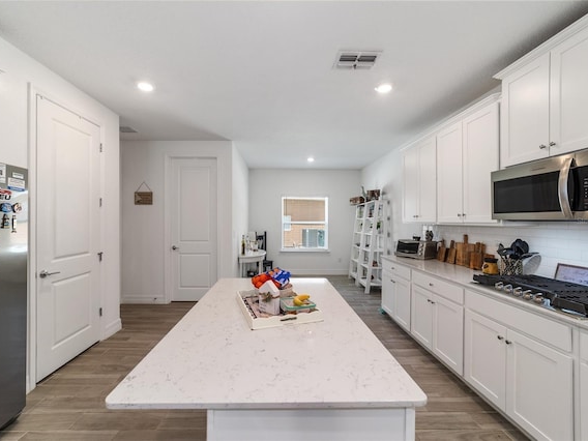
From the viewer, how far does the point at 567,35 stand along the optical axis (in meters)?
1.68

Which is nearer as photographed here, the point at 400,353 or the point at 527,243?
the point at 527,243

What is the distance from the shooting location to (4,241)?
1.68 metres

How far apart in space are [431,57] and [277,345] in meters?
2.27

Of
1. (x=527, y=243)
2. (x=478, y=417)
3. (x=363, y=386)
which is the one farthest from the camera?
(x=527, y=243)

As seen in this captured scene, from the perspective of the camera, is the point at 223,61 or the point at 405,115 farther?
the point at 405,115

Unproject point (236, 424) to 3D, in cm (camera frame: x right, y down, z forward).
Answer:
(-17, 62, 83)

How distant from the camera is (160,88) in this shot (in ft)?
8.40

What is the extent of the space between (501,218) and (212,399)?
2.37m

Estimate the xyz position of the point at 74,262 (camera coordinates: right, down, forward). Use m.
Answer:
(-2.09, 0.40, 2.56)

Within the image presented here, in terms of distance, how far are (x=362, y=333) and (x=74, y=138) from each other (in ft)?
9.97

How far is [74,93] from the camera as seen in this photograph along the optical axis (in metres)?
2.55

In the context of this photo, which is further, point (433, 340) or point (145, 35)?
point (433, 340)

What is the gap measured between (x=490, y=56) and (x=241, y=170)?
162 inches

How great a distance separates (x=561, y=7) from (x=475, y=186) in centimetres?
127

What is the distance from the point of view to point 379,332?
3.38m

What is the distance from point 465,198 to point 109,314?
13.0 feet

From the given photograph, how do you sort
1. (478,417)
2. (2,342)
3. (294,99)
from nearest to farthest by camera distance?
(2,342) → (478,417) → (294,99)

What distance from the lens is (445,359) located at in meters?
2.46

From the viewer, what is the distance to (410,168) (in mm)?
3775

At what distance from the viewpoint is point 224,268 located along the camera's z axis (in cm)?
426

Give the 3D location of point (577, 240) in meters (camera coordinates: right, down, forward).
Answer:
(1.94, 0.14, 2.00)

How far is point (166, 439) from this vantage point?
5.62ft
